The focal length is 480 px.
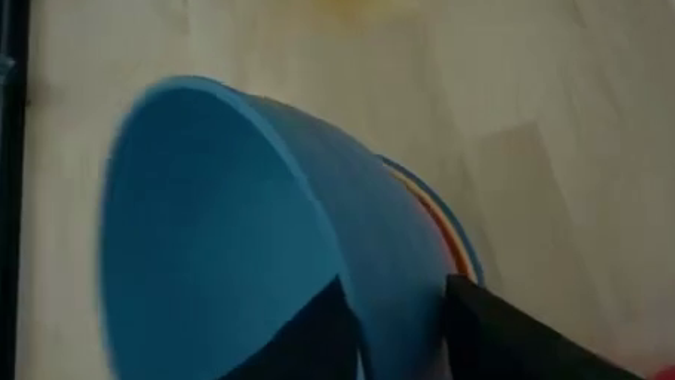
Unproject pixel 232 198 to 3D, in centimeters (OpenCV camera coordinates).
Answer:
(-3.6, 0.3, 16.9)

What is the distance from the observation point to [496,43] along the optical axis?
0.30 metres

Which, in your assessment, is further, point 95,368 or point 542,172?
point 95,368

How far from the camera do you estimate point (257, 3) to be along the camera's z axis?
15.03 inches

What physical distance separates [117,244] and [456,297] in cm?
12.2

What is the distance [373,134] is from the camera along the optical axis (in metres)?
0.31

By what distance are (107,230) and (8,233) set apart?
301 mm

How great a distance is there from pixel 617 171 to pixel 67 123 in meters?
0.42

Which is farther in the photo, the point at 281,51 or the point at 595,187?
the point at 281,51

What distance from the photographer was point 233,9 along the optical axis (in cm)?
38.9

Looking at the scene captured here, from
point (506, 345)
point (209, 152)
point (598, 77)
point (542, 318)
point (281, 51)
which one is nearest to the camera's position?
point (506, 345)

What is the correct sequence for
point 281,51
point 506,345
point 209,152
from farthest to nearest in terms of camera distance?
point 281,51, point 209,152, point 506,345

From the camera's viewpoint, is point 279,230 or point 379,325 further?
point 279,230

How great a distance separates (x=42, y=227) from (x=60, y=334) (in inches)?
3.60

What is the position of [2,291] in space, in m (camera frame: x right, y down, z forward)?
(-0.260, 0.079, 0.381)

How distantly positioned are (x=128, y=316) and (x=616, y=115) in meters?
0.26

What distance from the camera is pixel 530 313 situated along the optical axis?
24.6cm

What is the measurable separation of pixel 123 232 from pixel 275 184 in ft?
0.18

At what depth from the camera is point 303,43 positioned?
354mm

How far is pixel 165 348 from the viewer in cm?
16.8

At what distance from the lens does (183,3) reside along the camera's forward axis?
412 mm

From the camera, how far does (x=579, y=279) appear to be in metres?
0.24

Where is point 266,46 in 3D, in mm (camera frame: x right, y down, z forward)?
(-52, -106, 365)
